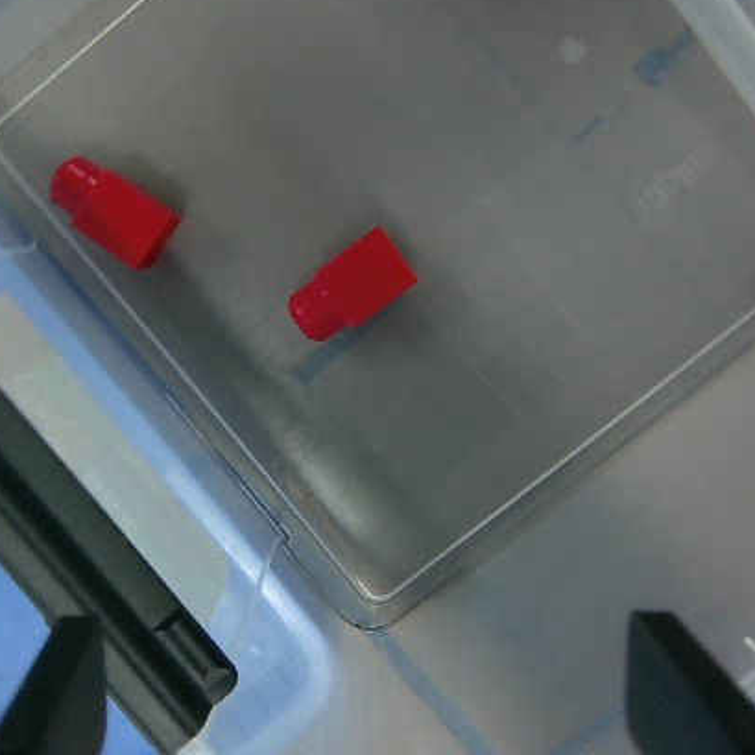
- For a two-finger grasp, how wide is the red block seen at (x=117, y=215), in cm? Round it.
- It measures about 3 cm.
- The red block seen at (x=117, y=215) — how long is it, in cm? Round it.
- Roughly 6 cm at its longest.
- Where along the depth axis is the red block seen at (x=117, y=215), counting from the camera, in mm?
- Around 388 mm.
